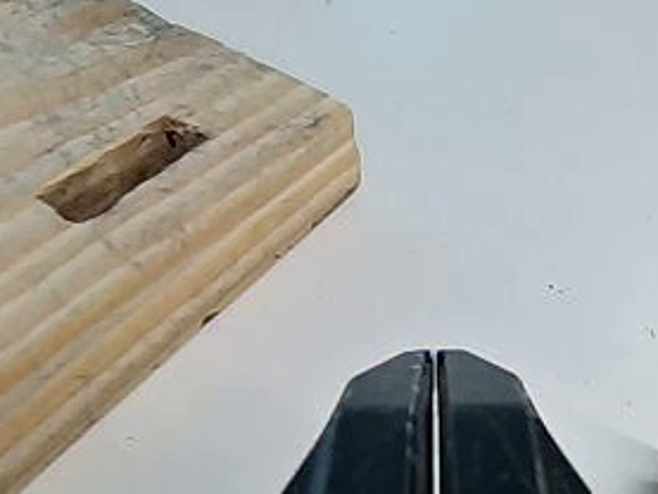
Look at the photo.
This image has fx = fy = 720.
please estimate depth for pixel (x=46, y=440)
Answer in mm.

141 mm

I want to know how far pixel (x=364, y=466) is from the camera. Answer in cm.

7.0 cm

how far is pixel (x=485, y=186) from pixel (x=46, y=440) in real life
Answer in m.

0.131 m

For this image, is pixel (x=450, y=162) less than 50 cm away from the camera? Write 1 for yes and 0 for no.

1

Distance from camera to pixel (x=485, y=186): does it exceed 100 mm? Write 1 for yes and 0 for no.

1

